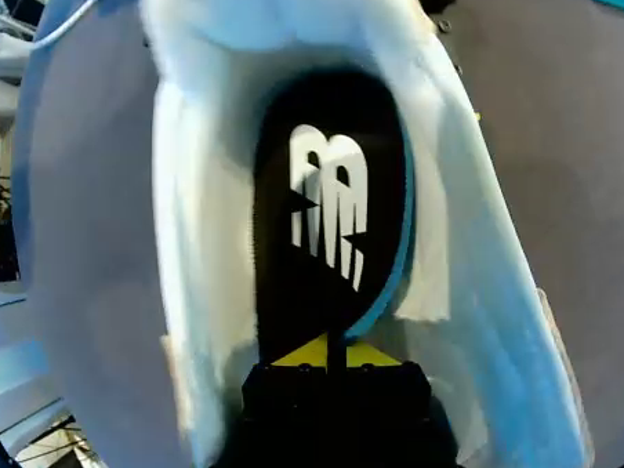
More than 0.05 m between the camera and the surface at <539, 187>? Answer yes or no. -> yes
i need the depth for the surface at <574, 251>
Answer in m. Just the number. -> 0.119
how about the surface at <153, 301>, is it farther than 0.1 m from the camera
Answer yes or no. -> yes
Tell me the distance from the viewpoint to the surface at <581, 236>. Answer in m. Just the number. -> 0.118
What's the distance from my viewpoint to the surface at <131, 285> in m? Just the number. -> 0.167
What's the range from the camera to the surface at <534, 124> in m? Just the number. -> 0.120
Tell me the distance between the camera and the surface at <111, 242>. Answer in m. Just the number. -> 0.169
